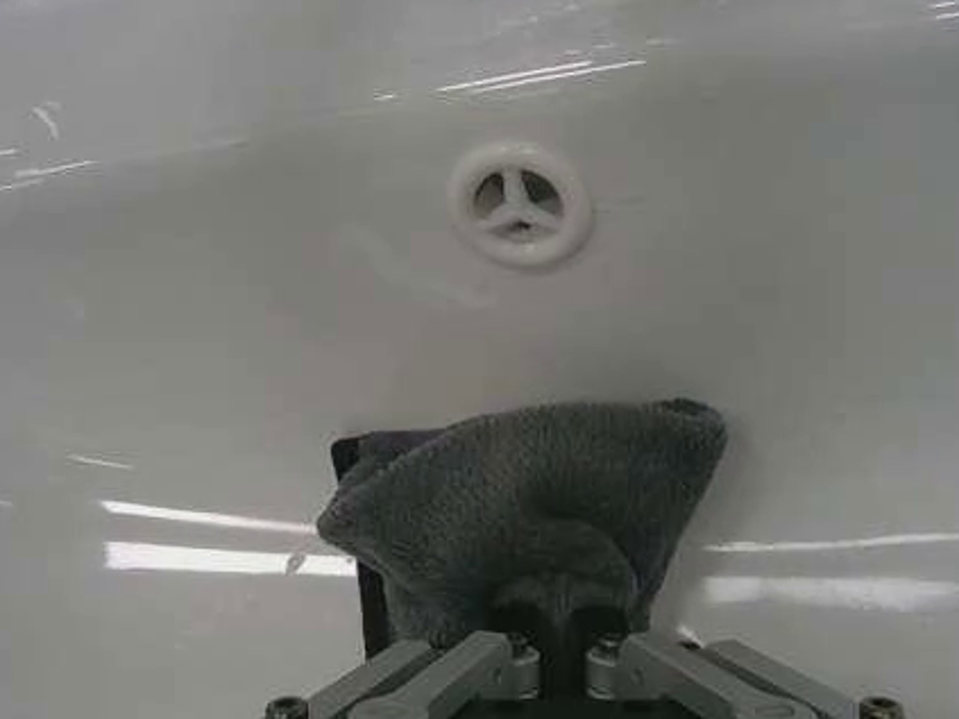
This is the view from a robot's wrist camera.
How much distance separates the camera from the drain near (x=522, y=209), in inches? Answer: 6 inches
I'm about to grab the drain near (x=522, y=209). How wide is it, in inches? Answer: 1 inch
